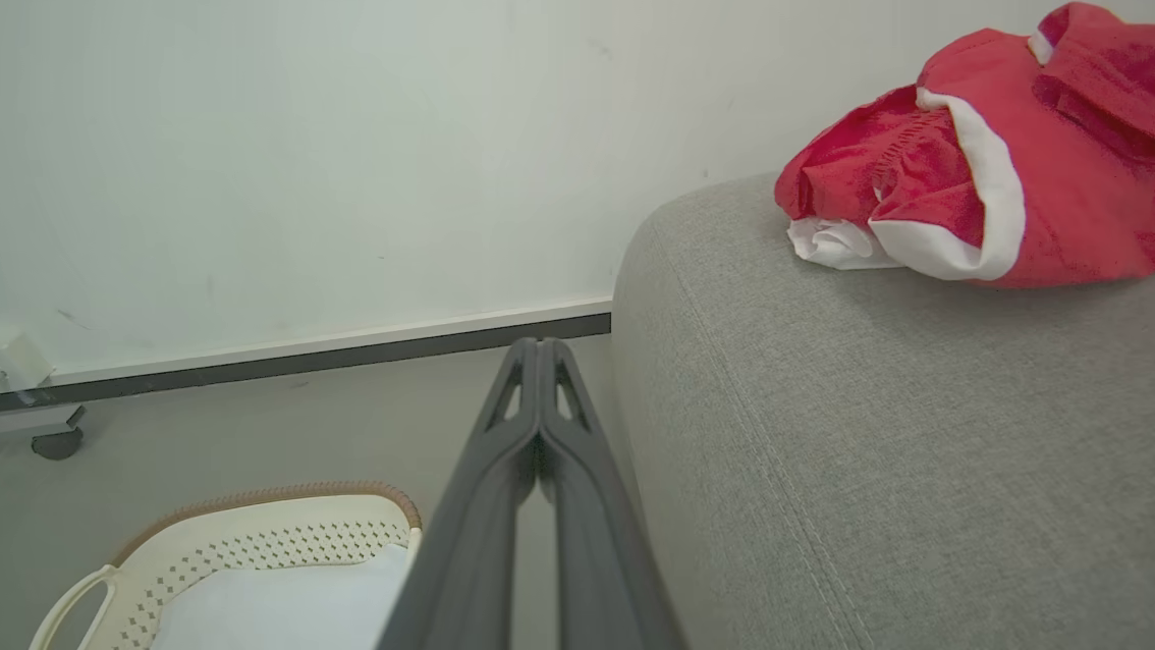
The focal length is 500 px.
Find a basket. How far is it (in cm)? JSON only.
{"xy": [323, 524], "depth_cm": 49.7}
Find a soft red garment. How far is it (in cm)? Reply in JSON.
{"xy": [1006, 177], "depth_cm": 20.4}
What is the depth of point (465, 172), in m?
0.681
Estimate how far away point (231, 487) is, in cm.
68.0
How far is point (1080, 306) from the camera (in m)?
0.224
